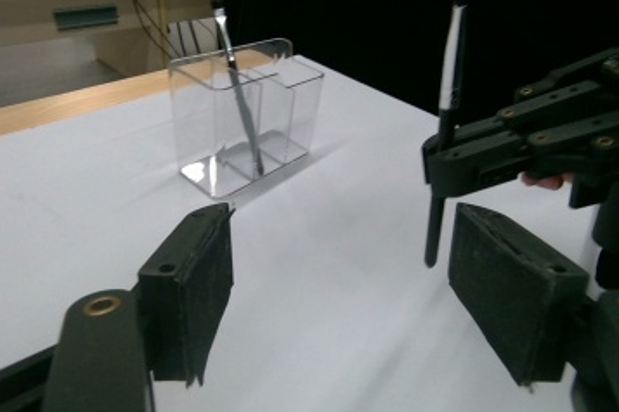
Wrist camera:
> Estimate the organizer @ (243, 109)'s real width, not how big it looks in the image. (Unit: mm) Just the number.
134
